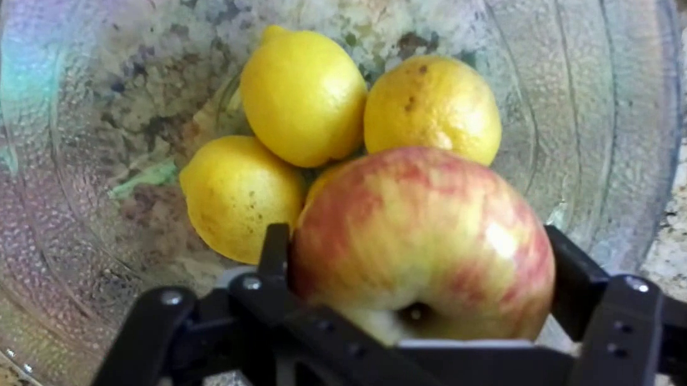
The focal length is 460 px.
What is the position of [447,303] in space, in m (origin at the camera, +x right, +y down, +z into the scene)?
(0.028, 0.030, 0.124)

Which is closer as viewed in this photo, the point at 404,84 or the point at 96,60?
the point at 404,84

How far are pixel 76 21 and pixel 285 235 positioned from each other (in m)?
0.188

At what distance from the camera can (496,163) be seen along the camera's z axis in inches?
10.03

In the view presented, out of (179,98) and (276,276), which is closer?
(276,276)

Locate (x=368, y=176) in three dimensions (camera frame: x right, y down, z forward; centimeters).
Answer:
(0.7, -0.5, 13.0)

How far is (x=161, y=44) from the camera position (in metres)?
0.245

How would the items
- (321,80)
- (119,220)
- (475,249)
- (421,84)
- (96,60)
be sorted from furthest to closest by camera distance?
1. (119,220)
2. (96,60)
3. (321,80)
4. (421,84)
5. (475,249)

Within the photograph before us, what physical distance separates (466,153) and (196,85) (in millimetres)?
156

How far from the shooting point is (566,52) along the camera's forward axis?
0.608 ft

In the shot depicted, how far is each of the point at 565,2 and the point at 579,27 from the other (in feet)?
0.035

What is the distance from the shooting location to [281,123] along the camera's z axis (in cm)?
20.1

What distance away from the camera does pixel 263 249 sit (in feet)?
0.446

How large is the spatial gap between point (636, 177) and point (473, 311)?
0.099m

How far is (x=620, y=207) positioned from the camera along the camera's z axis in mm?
184

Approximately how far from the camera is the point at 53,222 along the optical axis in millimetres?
282

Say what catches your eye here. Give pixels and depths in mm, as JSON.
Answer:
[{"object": "apple", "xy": [422, 248], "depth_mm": 119}, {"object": "bowl", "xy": [579, 105], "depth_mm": 191}]

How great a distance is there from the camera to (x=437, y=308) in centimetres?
12.7
